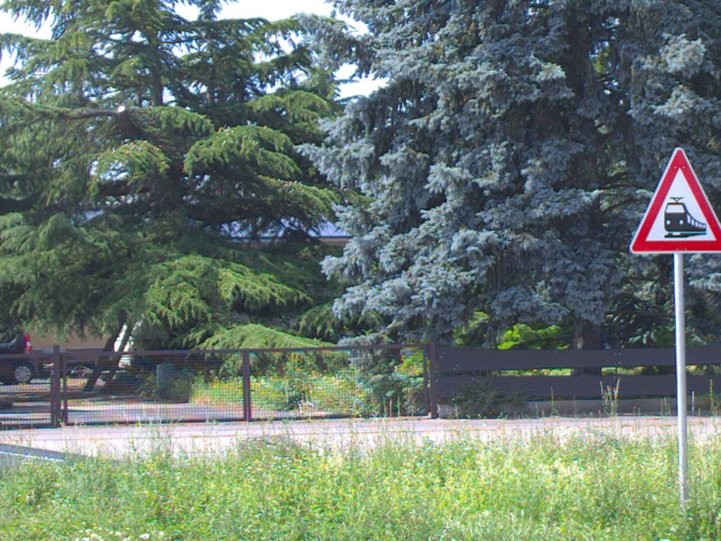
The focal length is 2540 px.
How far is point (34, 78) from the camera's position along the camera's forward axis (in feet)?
200

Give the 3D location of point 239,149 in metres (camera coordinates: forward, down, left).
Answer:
(54.23, -2.56, 2.58)

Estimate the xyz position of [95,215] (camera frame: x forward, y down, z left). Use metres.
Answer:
(57.93, -1.25, 6.04)

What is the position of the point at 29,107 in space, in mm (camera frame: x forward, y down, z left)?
(52489, -3336, 6811)

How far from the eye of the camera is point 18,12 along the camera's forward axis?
6088 cm

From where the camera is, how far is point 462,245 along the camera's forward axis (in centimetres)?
3590

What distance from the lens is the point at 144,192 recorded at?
200ft

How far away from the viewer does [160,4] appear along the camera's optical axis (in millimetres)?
56800

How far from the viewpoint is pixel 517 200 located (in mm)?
35927

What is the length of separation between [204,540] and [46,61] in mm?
42182

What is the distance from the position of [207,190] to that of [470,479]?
1584 inches

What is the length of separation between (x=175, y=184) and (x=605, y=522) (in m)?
42.7

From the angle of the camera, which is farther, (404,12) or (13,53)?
(13,53)

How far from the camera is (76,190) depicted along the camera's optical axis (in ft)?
182

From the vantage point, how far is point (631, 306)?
116 ft

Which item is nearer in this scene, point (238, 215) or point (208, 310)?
point (208, 310)

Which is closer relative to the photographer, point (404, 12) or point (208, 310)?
point (404, 12)

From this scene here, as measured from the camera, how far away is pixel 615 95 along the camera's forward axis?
3592 centimetres

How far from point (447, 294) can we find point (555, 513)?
17.0m

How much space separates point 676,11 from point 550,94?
225cm

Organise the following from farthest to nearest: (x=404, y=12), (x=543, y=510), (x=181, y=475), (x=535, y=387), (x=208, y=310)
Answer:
(x=208, y=310) > (x=404, y=12) > (x=535, y=387) > (x=181, y=475) > (x=543, y=510)

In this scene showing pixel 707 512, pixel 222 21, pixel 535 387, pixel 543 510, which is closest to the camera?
pixel 707 512

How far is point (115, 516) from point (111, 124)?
37162mm
